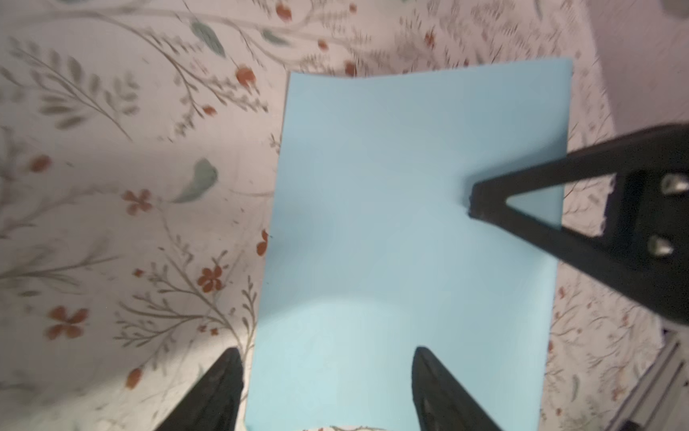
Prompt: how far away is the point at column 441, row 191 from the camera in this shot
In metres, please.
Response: 0.163m or so.

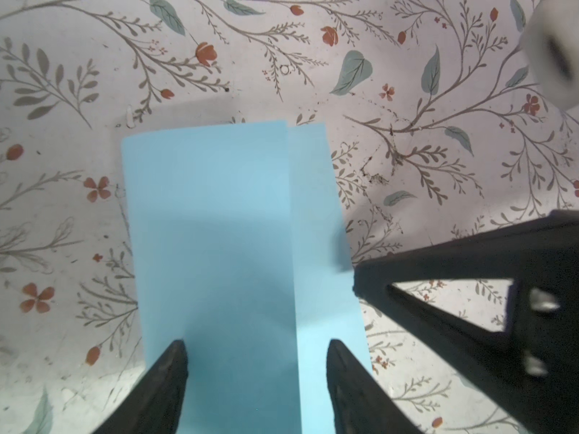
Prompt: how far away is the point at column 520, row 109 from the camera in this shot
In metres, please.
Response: 0.205m or so.

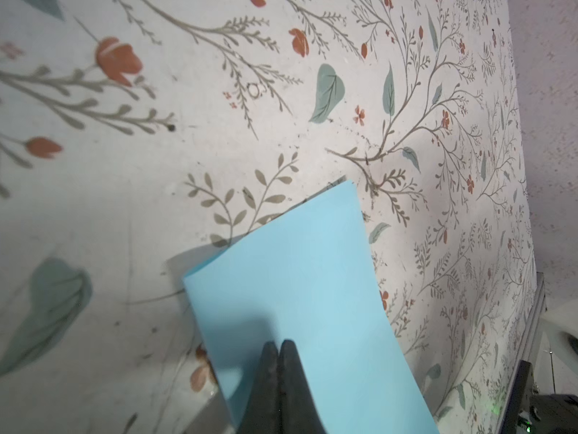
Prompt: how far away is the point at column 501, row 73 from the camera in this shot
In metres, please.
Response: 0.340m or so.

